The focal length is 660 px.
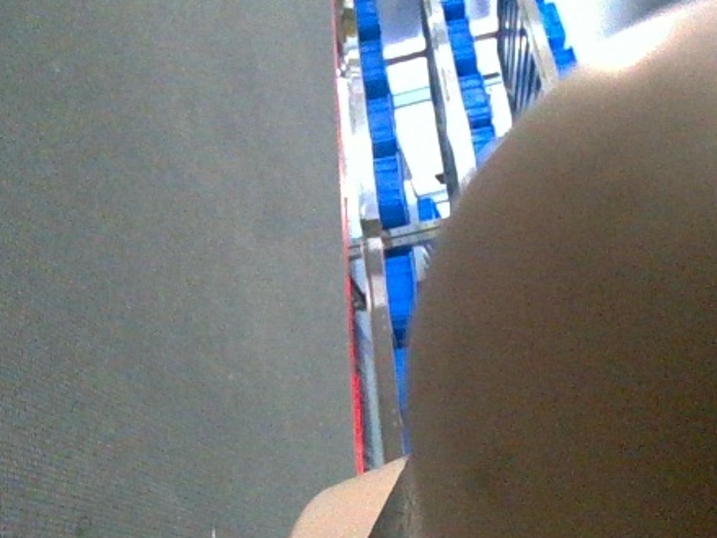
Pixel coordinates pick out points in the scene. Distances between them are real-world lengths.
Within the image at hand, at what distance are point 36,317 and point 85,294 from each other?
36mm

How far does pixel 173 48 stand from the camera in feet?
1.59

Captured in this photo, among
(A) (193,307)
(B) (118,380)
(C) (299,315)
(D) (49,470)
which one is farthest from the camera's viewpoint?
(C) (299,315)

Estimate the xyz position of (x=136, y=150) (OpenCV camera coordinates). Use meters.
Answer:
(-0.128, -0.068, 0.402)

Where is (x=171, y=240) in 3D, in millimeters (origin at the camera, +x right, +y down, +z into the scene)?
(-114, -17, 423)

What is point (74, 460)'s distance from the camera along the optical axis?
11.77 inches

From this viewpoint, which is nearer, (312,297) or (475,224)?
(475,224)

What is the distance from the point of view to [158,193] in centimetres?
42.0

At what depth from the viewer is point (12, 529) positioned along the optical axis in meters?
0.26

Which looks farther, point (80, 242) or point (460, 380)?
point (80, 242)

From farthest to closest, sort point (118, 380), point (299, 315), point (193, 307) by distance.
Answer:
1. point (299, 315)
2. point (193, 307)
3. point (118, 380)

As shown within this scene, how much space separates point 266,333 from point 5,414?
0.28m

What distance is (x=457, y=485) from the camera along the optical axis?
0.204 ft

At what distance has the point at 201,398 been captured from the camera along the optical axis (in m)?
0.42

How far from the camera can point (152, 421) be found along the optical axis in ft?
1.18

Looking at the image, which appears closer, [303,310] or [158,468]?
[158,468]

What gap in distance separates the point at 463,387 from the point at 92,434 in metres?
0.29

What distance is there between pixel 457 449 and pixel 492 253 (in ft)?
0.06

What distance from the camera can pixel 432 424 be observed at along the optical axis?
2.58 inches

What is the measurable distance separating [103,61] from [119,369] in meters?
0.17

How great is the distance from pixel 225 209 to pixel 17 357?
0.25 m

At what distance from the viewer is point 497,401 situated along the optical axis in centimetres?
5.9

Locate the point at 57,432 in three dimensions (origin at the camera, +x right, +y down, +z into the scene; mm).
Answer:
(-127, 70, 293)
